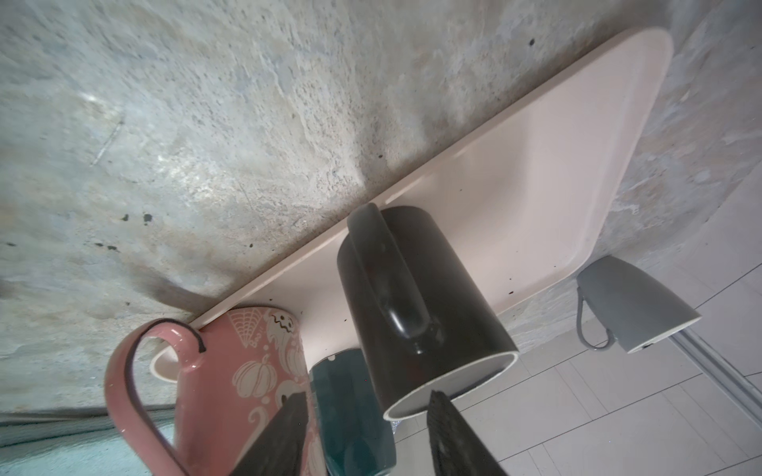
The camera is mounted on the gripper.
(1) how long is the thing, the handle located at <398, 296>
(Unit: inches)
Solution: 2.3
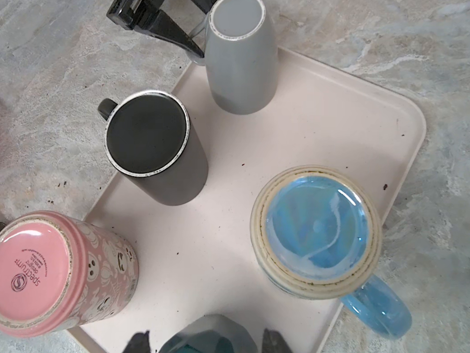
(2) how long is the thing, the grey mug located at <239, 60>
(Unit: inches)
Solution: 4.5
